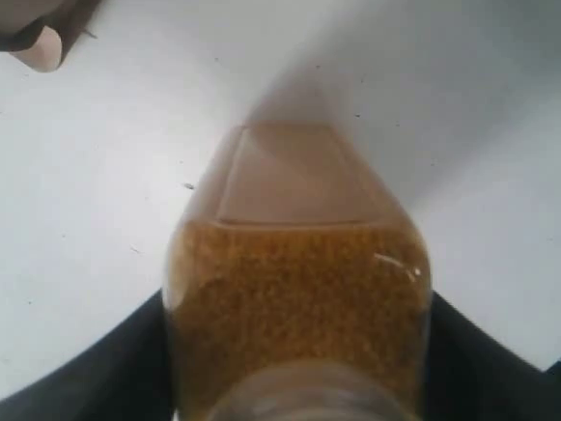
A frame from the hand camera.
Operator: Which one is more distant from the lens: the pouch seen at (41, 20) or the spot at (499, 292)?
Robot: The spot at (499, 292).
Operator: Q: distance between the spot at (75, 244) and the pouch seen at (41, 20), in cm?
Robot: ~10.5 cm.
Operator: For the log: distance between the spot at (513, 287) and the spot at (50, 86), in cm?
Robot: ~23.7 cm.
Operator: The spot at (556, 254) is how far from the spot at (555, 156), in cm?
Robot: ~5.0 cm.
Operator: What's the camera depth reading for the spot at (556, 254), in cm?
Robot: ~23.5 cm.
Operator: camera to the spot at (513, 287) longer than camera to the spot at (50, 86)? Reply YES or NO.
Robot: YES.
